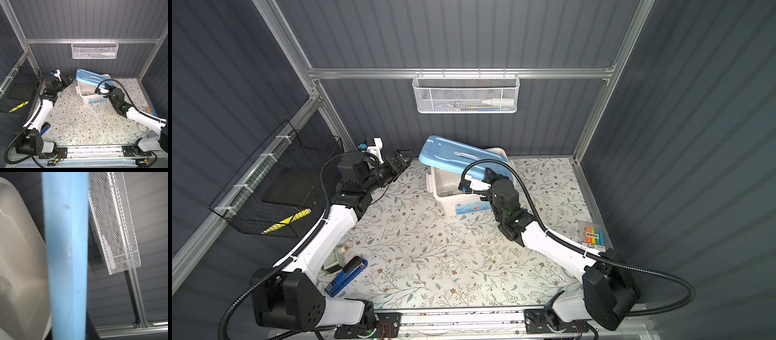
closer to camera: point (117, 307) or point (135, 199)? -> Point (135, 199).
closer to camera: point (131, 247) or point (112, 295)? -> Point (131, 247).
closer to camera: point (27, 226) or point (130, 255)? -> Point (27, 226).
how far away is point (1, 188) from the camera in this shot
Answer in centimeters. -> 20.4 centimetres.
